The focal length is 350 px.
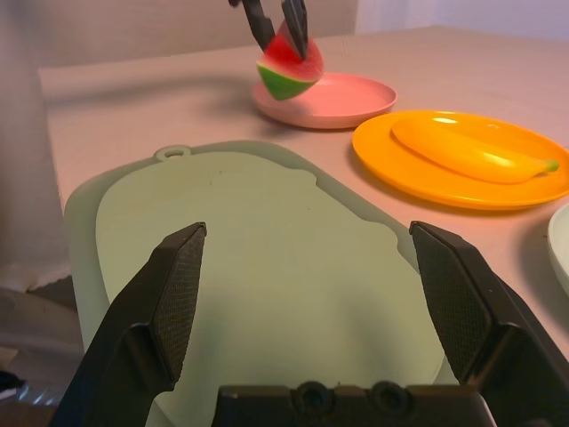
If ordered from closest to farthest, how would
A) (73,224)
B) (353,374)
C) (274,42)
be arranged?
1. (353,374)
2. (73,224)
3. (274,42)

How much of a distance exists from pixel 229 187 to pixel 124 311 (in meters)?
0.231

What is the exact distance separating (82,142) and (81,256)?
0.203m

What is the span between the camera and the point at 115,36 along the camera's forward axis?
0.766 m

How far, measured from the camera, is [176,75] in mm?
601

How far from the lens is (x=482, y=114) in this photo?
0.452m

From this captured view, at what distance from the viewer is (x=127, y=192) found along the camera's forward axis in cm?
30.0

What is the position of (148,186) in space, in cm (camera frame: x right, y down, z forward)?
(-11.6, -2.3, 30.8)

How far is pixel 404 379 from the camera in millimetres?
172

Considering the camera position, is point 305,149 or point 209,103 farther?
point 209,103

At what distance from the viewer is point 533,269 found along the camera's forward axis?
0.232 m

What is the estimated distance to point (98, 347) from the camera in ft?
0.235

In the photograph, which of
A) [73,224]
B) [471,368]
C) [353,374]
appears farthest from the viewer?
[73,224]

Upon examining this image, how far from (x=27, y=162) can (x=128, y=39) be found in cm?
37.5

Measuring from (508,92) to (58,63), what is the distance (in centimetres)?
86.2

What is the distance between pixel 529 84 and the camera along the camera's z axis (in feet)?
1.817

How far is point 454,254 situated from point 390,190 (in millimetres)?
217

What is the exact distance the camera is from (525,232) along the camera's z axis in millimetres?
261

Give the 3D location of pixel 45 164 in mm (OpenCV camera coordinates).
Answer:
(-567, -118, 840)

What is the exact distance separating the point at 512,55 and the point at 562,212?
2.155 feet

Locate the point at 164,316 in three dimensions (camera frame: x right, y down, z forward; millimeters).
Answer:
(-28, 25, 85)

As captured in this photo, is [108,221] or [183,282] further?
[108,221]
